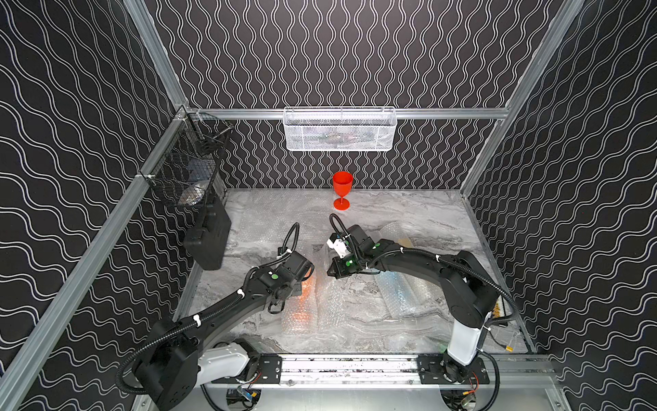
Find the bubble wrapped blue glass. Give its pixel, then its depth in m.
(404, 296), 0.817 m
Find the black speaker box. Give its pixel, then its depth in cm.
(207, 239), 83.6 cm
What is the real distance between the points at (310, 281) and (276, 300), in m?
0.28
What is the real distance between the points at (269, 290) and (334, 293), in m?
0.33
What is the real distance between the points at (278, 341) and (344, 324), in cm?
22.0
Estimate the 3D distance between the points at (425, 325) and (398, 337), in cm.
10.2
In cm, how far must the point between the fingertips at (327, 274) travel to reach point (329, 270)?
2.4
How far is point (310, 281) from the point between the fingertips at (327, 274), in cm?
6.6
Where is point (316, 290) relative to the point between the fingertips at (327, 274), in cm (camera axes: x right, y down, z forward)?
-3.9, 5.4, -0.6
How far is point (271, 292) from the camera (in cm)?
56.2
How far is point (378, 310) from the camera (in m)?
0.88
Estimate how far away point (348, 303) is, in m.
0.89
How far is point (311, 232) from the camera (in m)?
1.07
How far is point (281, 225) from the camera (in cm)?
109.2
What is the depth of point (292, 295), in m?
0.76
